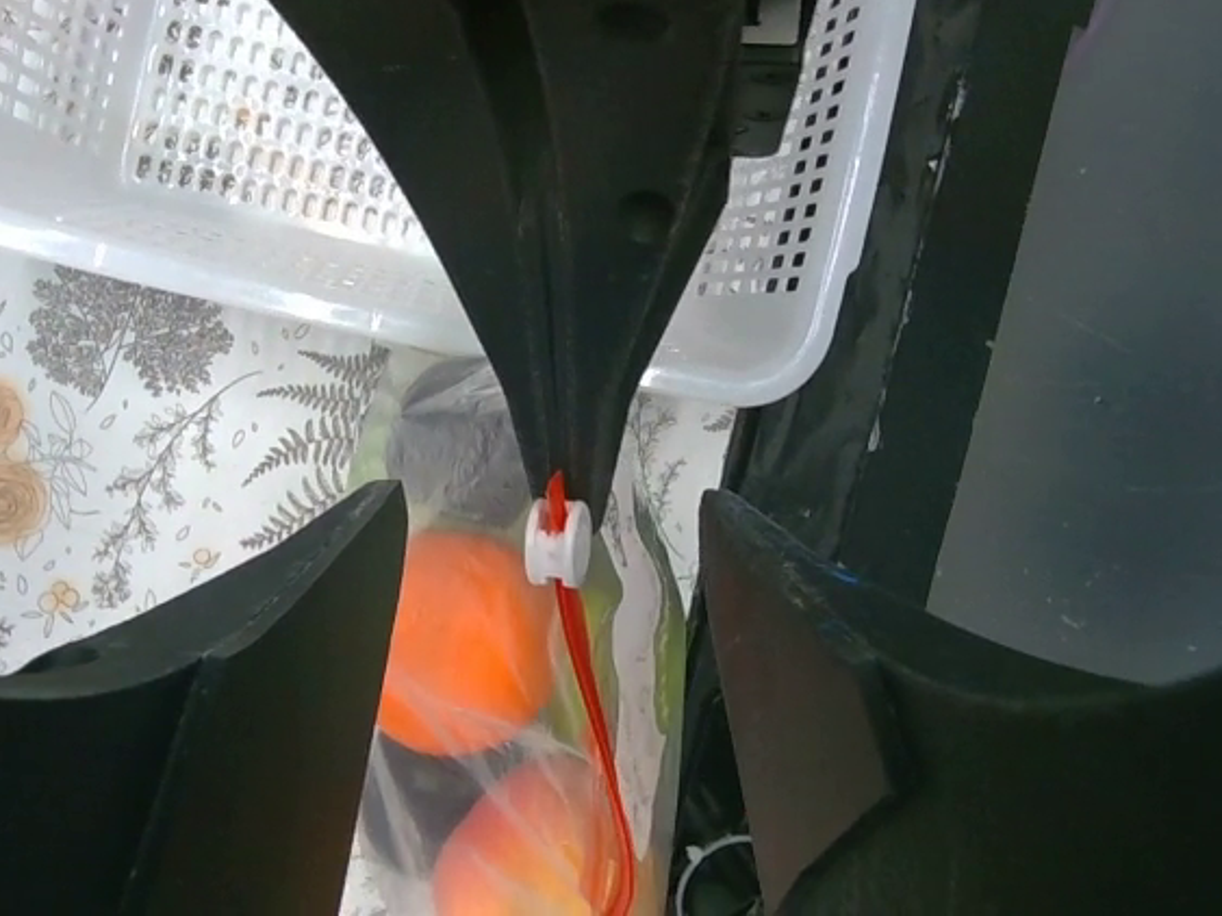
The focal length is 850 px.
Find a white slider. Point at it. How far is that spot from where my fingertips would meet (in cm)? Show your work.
Where the fingertips would meet: at (548, 506), depth ≈ 14.9 cm
White slider: at (556, 556), depth ≈ 15.6 cm
Ahead = object depth - fingertip depth = 15.6 - 14.9 = 0.7 cm
Right of the fingertips ≈ 0.2 cm
Down from the fingertips ≈ 1.0 cm
Total distance = √(ahead² + right² + down²) = √(0.7² + 0.2² + 1.0²) = 1.2 cm
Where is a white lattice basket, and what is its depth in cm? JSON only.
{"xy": [103, 107], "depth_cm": 38.6}
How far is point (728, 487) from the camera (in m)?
0.442
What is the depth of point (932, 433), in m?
0.456
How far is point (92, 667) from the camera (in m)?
0.070
